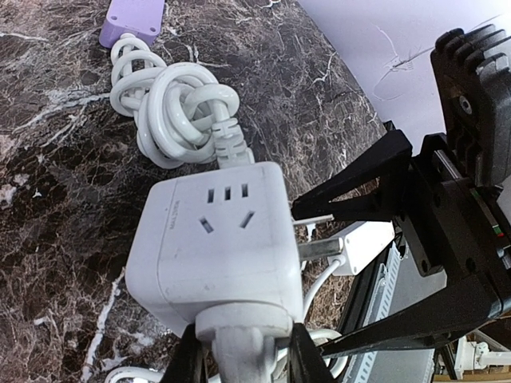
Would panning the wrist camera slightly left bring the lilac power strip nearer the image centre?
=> Yes
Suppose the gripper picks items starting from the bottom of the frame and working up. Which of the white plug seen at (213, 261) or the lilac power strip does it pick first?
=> The white plug
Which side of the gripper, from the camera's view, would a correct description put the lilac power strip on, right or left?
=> Left
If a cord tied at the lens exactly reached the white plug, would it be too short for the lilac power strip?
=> Yes
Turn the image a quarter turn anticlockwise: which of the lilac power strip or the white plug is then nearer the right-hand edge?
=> The white plug
